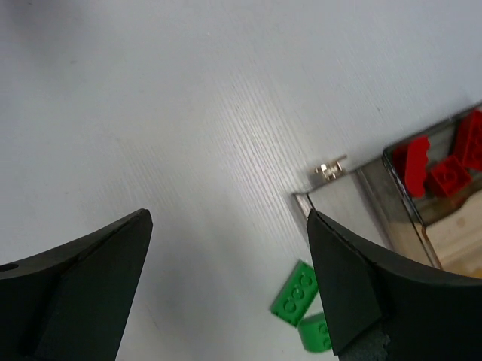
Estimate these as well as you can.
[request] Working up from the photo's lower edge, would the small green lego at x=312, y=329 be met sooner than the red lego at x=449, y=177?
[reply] Yes
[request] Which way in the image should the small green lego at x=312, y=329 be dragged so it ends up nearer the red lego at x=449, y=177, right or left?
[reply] Right
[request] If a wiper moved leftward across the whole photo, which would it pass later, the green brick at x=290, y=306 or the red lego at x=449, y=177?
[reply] The green brick
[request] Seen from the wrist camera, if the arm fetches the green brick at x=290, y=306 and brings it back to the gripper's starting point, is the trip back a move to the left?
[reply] Yes
